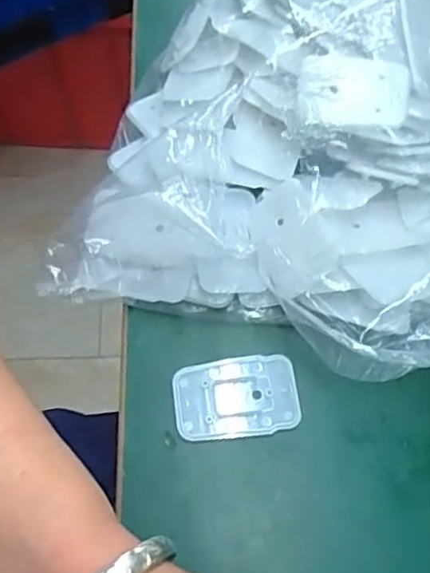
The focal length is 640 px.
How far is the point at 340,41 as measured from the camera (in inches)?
15.37

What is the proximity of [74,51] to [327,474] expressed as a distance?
102.3cm

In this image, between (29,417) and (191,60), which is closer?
(29,417)

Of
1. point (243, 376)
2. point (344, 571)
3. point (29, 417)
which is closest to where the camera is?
point (29, 417)

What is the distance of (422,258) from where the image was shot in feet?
1.200

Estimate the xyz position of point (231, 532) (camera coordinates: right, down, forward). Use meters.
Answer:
(0.009, 0.131, 0.335)

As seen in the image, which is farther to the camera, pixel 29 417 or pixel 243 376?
pixel 243 376

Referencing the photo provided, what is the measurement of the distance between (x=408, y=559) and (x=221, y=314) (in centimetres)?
17.1

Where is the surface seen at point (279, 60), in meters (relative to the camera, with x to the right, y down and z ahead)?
(0.040, -0.140, 0.393)

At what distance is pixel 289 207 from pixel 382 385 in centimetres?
12.0

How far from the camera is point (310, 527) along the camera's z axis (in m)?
0.335

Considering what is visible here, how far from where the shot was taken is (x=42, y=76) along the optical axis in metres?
1.233

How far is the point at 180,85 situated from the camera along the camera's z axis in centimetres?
42.8

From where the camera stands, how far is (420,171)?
0.390m

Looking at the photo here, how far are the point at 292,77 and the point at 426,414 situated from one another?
8.76 inches

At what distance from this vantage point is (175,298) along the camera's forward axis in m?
0.381

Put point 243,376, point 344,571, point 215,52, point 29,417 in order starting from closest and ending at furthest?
point 29,417
point 344,571
point 243,376
point 215,52

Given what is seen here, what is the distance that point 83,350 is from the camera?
3.775 ft

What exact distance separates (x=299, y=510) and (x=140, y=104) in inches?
10.74

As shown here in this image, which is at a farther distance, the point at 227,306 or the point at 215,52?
the point at 215,52

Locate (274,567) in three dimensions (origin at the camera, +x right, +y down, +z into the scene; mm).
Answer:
(31, 146, 328)

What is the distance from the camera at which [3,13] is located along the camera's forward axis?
0.861m

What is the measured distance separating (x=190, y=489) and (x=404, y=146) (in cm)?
24.2
